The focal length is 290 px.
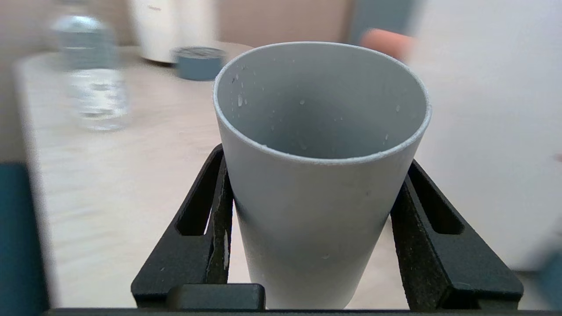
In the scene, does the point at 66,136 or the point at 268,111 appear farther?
the point at 66,136

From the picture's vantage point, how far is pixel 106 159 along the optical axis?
417 millimetres

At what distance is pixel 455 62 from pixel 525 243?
185mm

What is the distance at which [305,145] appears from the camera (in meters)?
0.153

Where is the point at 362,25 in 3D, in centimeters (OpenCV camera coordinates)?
(38.5, -63.7, 135.4)

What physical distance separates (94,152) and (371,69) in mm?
445

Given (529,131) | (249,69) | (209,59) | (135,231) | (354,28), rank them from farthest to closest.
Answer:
(354,28)
(209,59)
(135,231)
(529,131)
(249,69)

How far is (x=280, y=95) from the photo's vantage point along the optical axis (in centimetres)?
13.6

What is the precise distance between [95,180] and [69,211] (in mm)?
63

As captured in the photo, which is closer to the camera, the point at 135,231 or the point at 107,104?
the point at 135,231

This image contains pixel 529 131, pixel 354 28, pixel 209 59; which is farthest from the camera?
pixel 354 28

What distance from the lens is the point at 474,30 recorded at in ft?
0.723

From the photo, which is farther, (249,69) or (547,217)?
(547,217)

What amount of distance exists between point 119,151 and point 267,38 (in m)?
0.882

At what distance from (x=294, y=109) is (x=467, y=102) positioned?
0.178m

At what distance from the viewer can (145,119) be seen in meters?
0.537

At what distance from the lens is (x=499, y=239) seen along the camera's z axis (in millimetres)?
270

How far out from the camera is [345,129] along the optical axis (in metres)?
0.143

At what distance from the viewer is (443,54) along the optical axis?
0.797 ft

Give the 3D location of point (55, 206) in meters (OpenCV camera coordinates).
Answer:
(-0.259, 0.053, 0.325)

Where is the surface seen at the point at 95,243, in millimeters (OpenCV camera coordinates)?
(-187, 84, 286)

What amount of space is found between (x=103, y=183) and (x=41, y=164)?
10.6 cm

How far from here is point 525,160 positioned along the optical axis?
0.757ft
